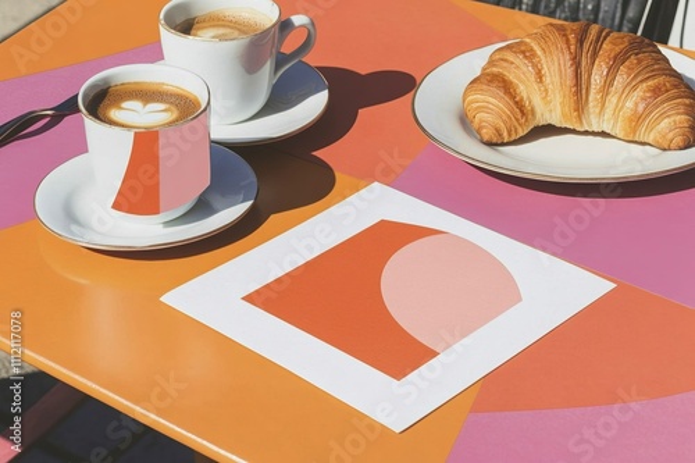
Width-wise, the espresso cup with orange stripe at pixel (148, 139) comes in at 7.4 centimeters.
End to end, the printed card at pixel (388, 301) spans about 25.8 centimeters.
The segment joining the printed card at pixel (388, 301) and the espresso cup with orange stripe at pixel (148, 139) has a length of 17.1 centimeters.
The scene depth at the printed card at pixel (388, 301) is 92.3 centimeters.
